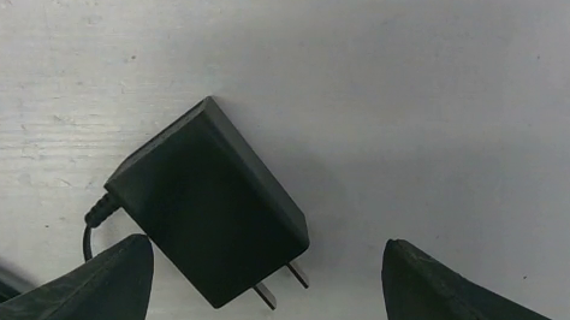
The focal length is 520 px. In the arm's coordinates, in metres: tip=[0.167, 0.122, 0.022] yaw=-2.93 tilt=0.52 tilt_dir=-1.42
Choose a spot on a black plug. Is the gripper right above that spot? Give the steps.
Black plug: at (193, 187)
Going straight down, the gripper lands at: (265, 244)
Gap right in the picture ≈ -0.019 m
Gap up in the picture ≈ 0.019 m
Picture right, in the arm's axes = (cos(yaw), sin(yaw)) = (cos(-2.93), sin(-2.93)) = (-0.978, -0.210)
Picture up, in the arm's axes = (-sin(yaw), cos(yaw)) = (0.210, -0.978)
Move = gap right × picture right + gap up × picture up = -0.019 × (-0.978, -0.210) + 0.019 × (0.210, -0.978) = (0.023, -0.015) m
Target = tip + move = (0.167, 0.122) + (0.023, -0.015) = (0.190, 0.107) m
Length of the move = √(0.023² + (-0.015)²) = 0.027 m
Lined up (within 0.02 m)? 0.027 ≥ 0.02, so no
